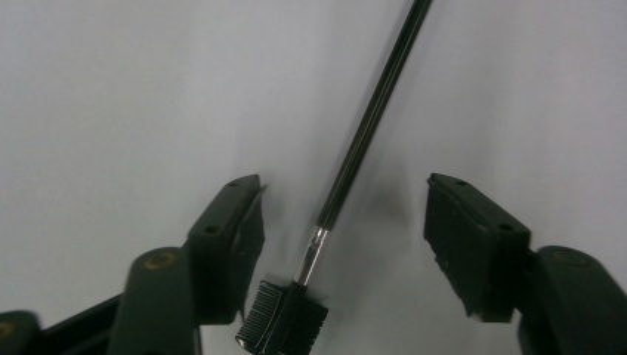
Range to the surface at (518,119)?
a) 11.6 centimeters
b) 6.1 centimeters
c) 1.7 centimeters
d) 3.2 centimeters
a) 11.6 centimeters

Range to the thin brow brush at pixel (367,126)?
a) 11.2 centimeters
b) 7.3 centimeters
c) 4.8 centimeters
a) 11.2 centimeters

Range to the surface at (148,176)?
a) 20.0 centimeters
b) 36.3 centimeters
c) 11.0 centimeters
c) 11.0 centimeters

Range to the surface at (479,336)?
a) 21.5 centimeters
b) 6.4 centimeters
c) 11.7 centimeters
c) 11.7 centimeters

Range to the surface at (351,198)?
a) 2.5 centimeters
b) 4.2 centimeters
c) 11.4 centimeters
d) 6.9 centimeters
c) 11.4 centimeters

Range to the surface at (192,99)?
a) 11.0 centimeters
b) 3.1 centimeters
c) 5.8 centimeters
a) 11.0 centimeters

